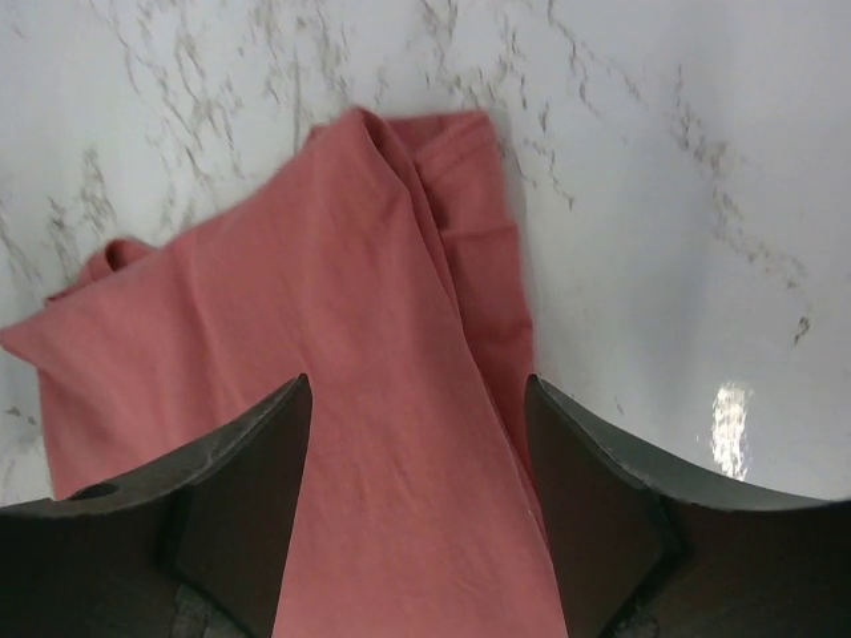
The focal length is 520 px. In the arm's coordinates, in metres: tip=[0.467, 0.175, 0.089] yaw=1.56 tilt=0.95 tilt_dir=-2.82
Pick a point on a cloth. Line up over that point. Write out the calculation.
Cloth: at (364, 273)
Where the gripper would land: (467, 378)
Error right in the picture ≈ -0.039 m
Error up in the picture ≈ 0.040 m
Picture right, in the arm's axes = (cos(yaw), sin(yaw)) = (cos(1.56), sin(1.56)) = (0.011, 1.000)
Picture up, in the arm's axes = (-sin(yaw), cos(yaw)) = (-1.000, 0.011)
Move = error right · picture right + error up · picture up = -0.039 · (0.011, 1.000) + 0.040 · (-1.000, 0.011) = (-0.040, -0.039) m
Goal = tip + move = (0.467, 0.175) + (-0.040, -0.039) = (0.427, 0.136) m
Length of the move = √((-0.040)² + (-0.039)²) = 0.056 m
Lined up already (within 0.02 m)? 0.056 ≥ 0.02, so no
